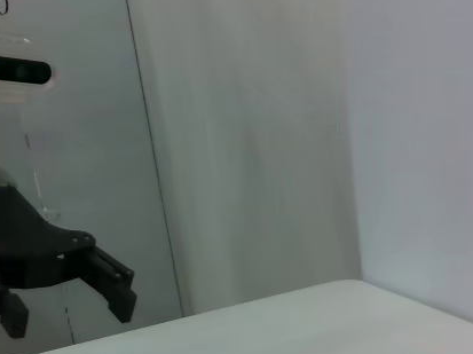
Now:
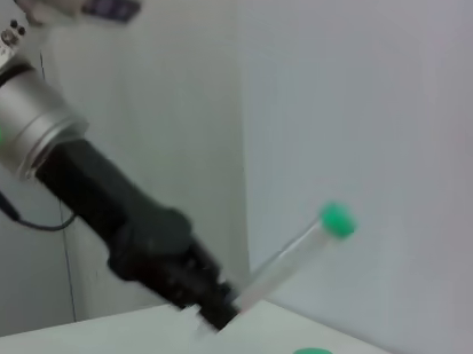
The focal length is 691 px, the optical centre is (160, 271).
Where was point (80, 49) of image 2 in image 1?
[172, 35]
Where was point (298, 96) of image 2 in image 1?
[405, 71]
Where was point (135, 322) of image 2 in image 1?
[241, 317]
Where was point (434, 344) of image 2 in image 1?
out of view
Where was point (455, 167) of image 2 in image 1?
out of view
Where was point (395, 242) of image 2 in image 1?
out of view
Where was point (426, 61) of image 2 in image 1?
out of view
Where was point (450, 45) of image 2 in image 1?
out of view
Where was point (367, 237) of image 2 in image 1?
out of view
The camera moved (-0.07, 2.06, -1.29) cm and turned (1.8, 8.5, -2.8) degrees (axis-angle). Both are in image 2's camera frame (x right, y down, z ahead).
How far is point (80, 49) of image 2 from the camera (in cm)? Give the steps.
Same point in image 1: (172, 35)
Lens distortion: small
With the camera's turn undone = (172, 35) rotated by (-1.8, -8.5, 2.8) degrees = (80, 56)
Parallax in y = 56 - 49 = 7 px, too small to triangulate
Depth: about 156.0 cm
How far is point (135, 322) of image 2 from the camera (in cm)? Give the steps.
Same point in image 1: (241, 317)
Lens distortion: small
With the camera's turn undone = (241, 317) rotated by (-1.8, -8.5, 2.8) degrees = (135, 340)
Parallax in y = 340 - 322 = 18 px
Pixels from centre = 340 - 271 = 69 px
Depth = (focal length * move down - pixels from centre * move ahead) / parallax = (691 * 2.06 - 69 * (-1.29)) / 18 = (1423.46 - (-89.01)) / 18 = 1512.47 / 18 = 84.0 cm
